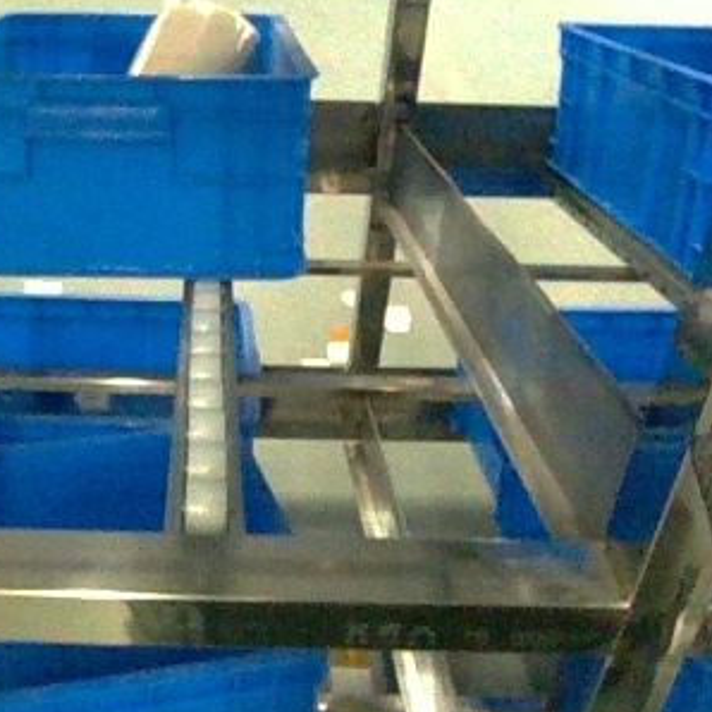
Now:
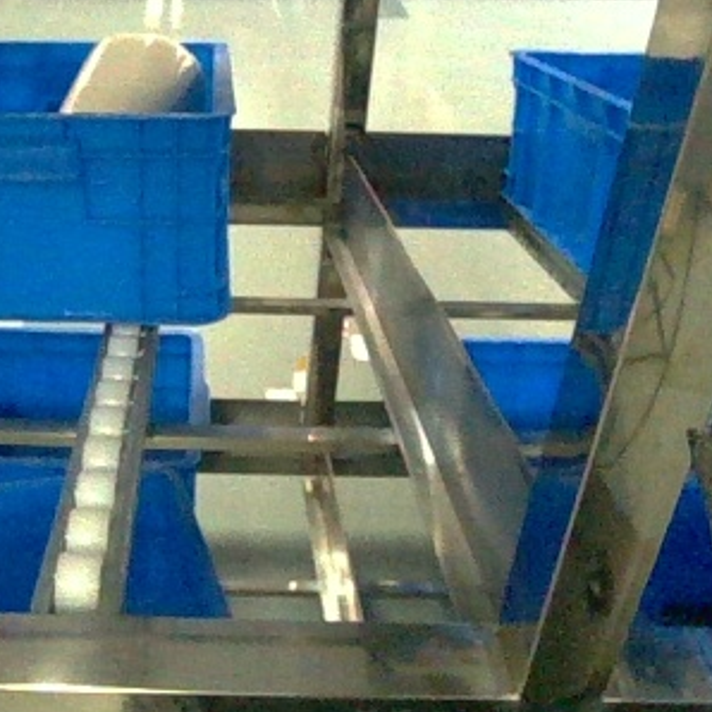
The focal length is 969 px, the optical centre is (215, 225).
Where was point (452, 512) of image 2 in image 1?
[537, 452]
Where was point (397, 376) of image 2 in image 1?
[465, 330]
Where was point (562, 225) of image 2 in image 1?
[615, 192]
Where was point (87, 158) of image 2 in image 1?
[176, 118]
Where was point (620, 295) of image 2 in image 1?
out of view
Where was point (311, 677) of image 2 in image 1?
[435, 588]
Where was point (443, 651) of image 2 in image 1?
[554, 565]
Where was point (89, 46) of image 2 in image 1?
[149, 18]
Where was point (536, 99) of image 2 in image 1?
[585, 69]
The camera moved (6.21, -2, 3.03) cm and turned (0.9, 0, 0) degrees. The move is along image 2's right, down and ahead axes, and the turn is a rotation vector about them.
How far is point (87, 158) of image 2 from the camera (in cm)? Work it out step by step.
Match in image 1: (176, 118)
Lens distortion: small
Corrected for the turn = (176, 118) rotated by (-0.9, 0, 0) degrees = (176, 133)
Disparity in x = 176 - 87 = 89 px
Pixels from centre = 176 - 215 = -39 px
Depth = (focal length * move right - pixels from centre * move ahead) / disparity = (969 * 6.21 - (-39) * 3.03) / 89 = (6017.49 - (-118.17)) / 89 = 6135.66 / 89 = 68.9 cm
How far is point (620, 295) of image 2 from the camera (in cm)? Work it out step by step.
Match in image 1: out of view, so can't triangulate
Estimated depth: about 31.9 cm
